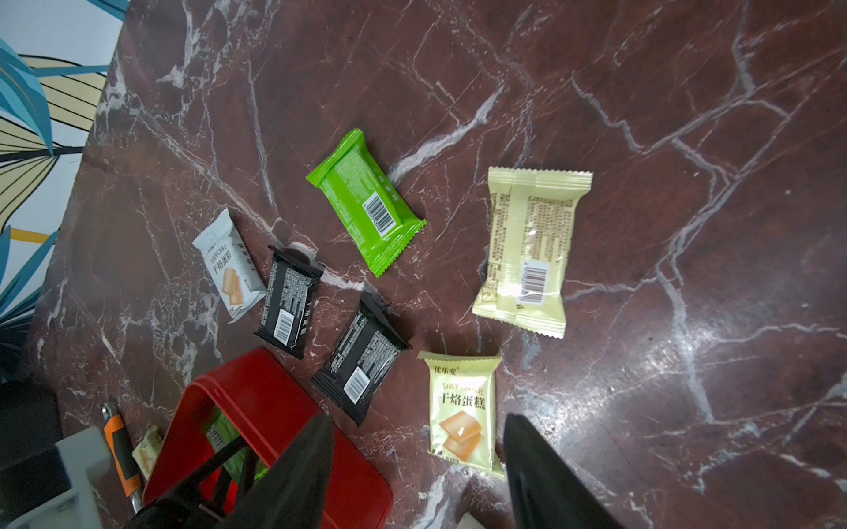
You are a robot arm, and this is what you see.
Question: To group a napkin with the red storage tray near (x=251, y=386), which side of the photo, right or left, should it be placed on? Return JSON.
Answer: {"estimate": "left"}

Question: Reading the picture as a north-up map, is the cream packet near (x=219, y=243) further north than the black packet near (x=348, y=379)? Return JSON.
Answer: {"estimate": "yes"}

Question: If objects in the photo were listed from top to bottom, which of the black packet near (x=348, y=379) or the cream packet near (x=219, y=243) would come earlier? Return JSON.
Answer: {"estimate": "the cream packet"}

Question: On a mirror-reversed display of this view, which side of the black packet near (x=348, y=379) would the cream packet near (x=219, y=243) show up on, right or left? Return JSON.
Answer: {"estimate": "right"}

